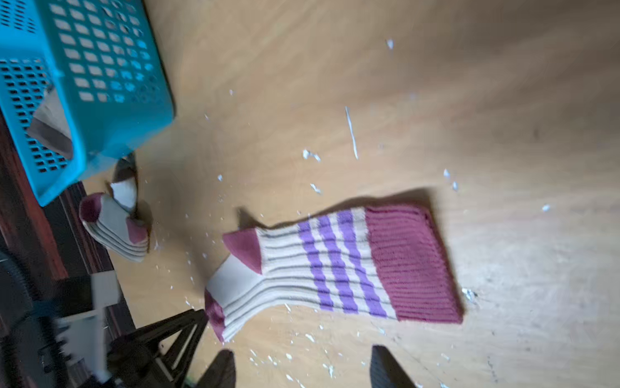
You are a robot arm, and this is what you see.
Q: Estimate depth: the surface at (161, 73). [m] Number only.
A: 0.29
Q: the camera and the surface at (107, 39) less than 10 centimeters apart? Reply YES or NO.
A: NO
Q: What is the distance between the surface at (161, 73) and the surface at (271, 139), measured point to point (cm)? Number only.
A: 16
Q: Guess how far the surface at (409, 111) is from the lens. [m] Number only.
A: 0.16
